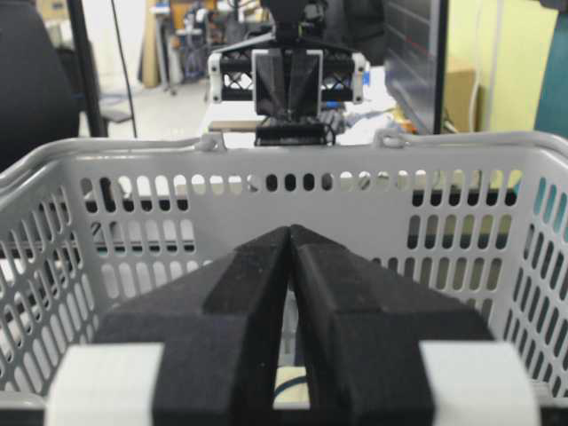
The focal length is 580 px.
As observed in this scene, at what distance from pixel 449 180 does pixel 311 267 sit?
377 millimetres

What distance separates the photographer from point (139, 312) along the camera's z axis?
0.09 m

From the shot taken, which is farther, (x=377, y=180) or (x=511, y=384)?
(x=377, y=180)

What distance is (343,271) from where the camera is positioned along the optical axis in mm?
112

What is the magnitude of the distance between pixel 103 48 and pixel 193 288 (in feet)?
13.92

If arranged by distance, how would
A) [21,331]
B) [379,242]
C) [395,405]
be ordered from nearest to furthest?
1. [395,405]
2. [21,331]
3. [379,242]

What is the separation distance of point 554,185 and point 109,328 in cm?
44.0

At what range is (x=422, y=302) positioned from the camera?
92 mm

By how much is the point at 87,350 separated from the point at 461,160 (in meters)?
0.42

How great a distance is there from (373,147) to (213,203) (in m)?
0.14

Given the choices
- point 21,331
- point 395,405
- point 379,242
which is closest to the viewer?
point 395,405

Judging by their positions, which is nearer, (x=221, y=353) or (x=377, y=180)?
(x=221, y=353)

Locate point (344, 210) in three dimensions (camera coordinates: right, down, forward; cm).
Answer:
(5.4, -0.9, 48.5)

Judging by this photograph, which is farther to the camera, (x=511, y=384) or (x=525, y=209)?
(x=525, y=209)

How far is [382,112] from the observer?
1432 millimetres

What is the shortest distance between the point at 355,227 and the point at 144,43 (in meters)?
3.98

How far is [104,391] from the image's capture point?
7.9cm

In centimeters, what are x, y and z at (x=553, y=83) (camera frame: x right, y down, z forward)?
(40.3, -20.3, 85.0)

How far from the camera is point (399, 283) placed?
104mm

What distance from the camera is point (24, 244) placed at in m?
0.42

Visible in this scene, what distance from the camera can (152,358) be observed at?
0.08 meters

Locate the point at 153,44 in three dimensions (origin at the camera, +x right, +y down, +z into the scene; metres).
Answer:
(-0.906, -1.262, 4.127)

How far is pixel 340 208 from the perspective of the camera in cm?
48.4
